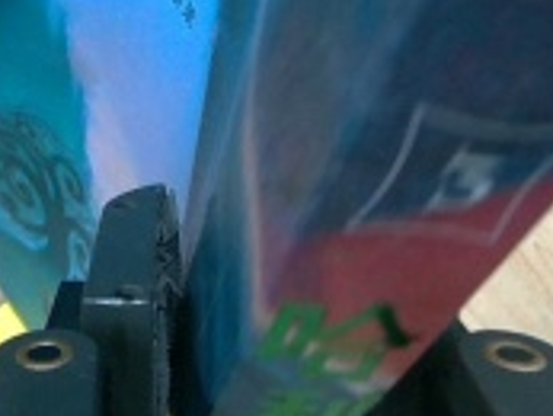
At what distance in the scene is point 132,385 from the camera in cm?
7.6

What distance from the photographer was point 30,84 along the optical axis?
0.187 m

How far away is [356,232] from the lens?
0.051 metres

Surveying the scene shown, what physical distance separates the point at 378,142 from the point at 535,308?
29.6 cm

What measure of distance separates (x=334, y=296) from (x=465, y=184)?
0.014m

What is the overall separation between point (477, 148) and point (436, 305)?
0.018 metres

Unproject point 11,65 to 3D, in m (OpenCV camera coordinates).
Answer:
(-0.075, -0.041, 0.189)

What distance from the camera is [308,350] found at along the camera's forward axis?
0.204 feet

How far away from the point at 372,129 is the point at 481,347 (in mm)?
41

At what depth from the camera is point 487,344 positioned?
77 millimetres

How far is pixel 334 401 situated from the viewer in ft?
0.233

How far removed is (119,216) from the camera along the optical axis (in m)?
0.093

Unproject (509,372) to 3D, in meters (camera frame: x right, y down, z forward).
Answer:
(0.022, 0.016, 0.072)

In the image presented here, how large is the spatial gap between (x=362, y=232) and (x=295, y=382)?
2.2 cm

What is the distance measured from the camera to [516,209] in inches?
1.99

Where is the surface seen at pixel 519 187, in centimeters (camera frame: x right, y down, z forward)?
(1.6, -0.1, 4.8)

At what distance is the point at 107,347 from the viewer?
0.245 feet
